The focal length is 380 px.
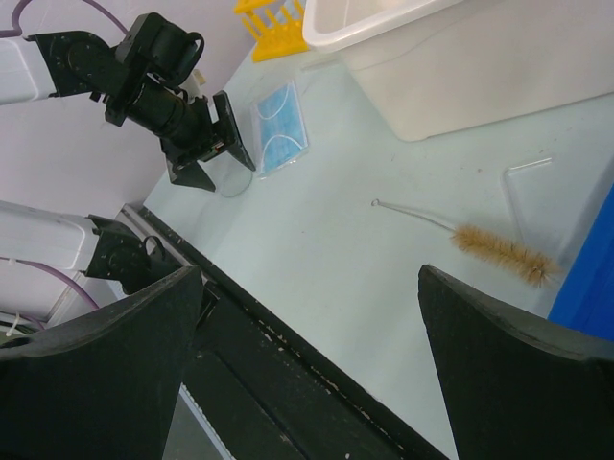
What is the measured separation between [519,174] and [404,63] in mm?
153

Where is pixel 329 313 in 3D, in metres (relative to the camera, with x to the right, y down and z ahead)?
(0.020, 0.089, 0.409)

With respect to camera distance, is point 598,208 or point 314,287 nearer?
point 598,208

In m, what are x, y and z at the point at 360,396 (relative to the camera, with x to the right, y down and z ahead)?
(0.046, 0.156, 0.356)

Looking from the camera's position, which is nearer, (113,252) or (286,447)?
(286,447)

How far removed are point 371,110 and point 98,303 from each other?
23.03 inches

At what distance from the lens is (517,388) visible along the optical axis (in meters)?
0.08

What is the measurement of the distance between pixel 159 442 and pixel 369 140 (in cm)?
43.4

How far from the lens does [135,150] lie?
2.490 feet

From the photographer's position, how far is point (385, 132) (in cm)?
47.7

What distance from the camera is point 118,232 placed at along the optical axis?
46.2 cm

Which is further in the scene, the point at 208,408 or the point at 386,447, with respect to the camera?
the point at 208,408

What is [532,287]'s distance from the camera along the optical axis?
311 millimetres

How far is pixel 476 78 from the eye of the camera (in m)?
0.34

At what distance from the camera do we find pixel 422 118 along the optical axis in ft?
1.32

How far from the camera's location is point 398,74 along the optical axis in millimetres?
348

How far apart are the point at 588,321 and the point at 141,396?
0.31 meters
